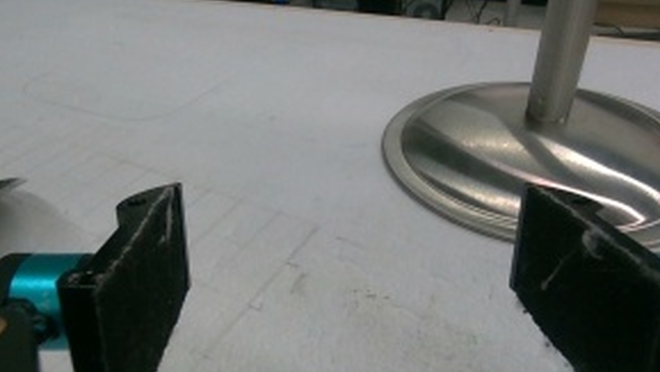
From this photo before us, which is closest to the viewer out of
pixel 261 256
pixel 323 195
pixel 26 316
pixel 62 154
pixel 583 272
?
pixel 26 316

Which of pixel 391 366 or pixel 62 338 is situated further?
pixel 391 366

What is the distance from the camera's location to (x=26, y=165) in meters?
0.254

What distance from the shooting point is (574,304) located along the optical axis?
8.3 cm

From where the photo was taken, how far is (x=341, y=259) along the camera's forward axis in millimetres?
187

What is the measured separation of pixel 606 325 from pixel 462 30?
0.352 metres

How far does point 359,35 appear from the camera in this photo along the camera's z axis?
39.5 centimetres

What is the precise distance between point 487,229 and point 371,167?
2.56 inches

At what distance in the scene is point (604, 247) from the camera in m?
0.077

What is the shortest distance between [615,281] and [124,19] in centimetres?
50.3

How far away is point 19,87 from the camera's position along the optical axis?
13.56 inches

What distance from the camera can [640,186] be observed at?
20.4cm

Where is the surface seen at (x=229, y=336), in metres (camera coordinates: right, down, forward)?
(-0.033, 0.049, 0.158)

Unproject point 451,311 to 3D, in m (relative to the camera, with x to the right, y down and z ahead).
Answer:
(0.040, 0.041, 0.165)

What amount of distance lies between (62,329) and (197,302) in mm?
105

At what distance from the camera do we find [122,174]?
242 millimetres

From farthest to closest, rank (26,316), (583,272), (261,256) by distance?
1. (261,256)
2. (583,272)
3. (26,316)

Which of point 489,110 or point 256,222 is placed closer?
point 256,222

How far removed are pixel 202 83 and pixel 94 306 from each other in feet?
0.942

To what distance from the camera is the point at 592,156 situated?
0.714 ft

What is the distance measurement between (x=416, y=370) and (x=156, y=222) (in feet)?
0.318

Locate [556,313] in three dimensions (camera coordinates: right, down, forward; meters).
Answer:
(0.039, 0.022, 0.089)

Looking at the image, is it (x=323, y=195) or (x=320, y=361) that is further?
(x=323, y=195)
